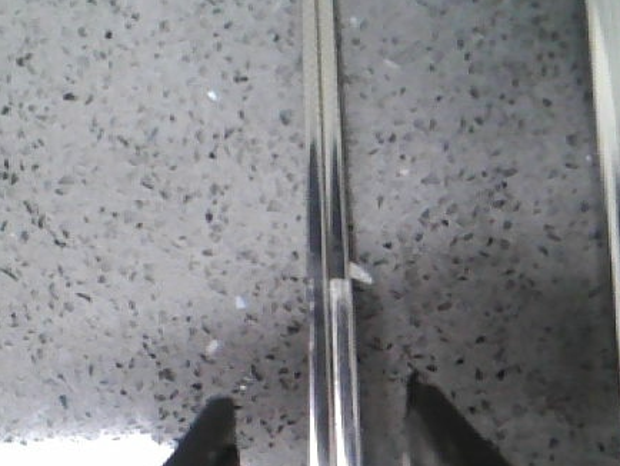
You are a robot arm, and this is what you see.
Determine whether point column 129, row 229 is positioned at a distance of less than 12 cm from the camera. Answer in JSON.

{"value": false}

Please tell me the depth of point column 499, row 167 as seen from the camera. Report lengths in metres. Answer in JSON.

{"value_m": 0.161}

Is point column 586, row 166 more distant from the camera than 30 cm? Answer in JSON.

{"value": false}

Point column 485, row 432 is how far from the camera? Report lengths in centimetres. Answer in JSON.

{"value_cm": 15.8}

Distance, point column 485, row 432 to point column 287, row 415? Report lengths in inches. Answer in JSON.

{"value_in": 1.8}

